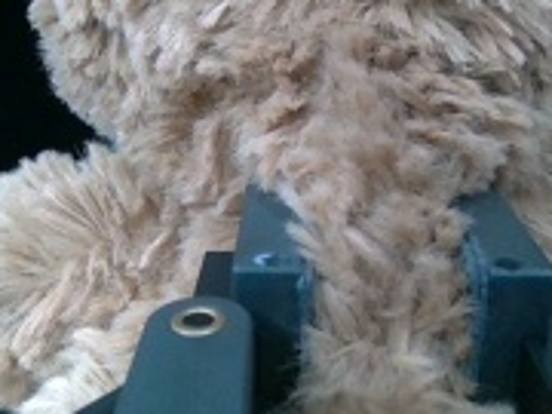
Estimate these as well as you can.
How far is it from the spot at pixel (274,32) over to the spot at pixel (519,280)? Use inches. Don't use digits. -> two inches
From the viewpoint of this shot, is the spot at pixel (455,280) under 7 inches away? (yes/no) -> yes
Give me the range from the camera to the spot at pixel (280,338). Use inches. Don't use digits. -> three inches
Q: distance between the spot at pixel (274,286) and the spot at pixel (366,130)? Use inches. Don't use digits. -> one inch
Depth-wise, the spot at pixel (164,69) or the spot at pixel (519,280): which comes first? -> the spot at pixel (519,280)
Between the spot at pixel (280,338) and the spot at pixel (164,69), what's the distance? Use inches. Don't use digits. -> two inches
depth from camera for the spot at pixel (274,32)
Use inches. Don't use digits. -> four inches
